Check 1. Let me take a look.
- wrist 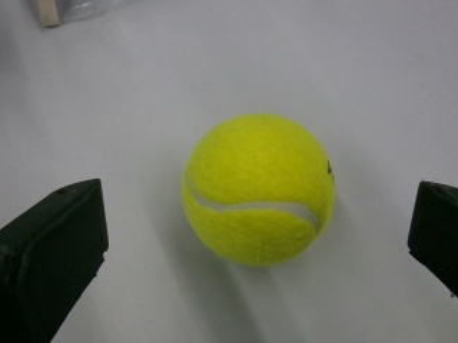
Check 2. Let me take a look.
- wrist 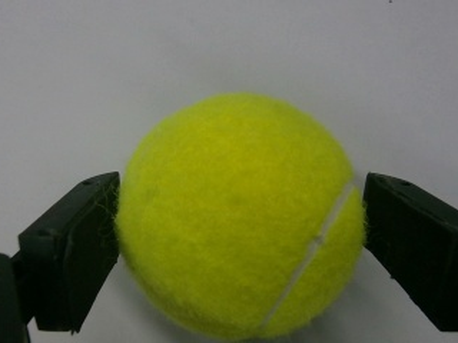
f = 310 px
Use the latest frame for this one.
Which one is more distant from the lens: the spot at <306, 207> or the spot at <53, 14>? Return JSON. {"value": "spot at <53, 14>"}
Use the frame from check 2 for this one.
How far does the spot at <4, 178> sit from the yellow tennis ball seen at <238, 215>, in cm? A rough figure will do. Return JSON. {"value_cm": 12}
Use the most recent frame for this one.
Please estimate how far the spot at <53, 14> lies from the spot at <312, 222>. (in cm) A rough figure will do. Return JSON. {"value_cm": 17}
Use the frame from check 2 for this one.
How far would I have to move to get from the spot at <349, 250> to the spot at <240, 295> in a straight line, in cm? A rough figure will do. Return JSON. {"value_cm": 3}
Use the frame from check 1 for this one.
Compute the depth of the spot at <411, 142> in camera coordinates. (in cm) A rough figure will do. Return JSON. {"value_cm": 19}
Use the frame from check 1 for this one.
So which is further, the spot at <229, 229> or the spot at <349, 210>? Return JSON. {"value": "spot at <349, 210>"}
